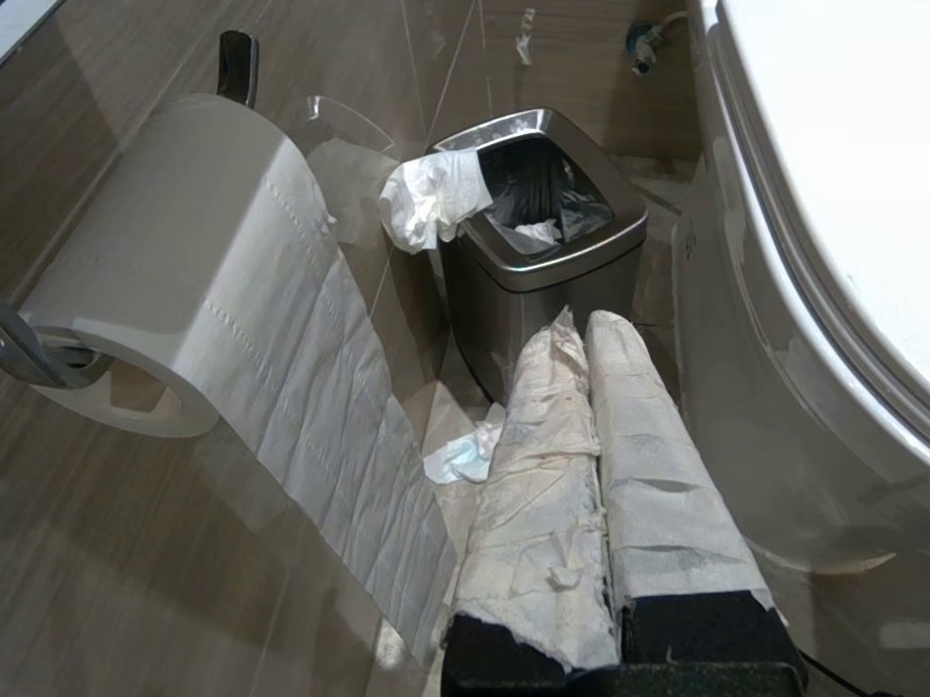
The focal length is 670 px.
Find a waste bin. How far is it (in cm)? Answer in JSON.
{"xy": [519, 277], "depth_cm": 65.5}
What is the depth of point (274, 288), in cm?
23.9
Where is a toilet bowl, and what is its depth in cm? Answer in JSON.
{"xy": [923, 238], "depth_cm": 41.3}
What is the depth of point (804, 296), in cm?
43.7
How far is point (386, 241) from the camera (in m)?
0.675
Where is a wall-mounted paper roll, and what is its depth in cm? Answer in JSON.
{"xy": [196, 282], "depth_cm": 20.6}
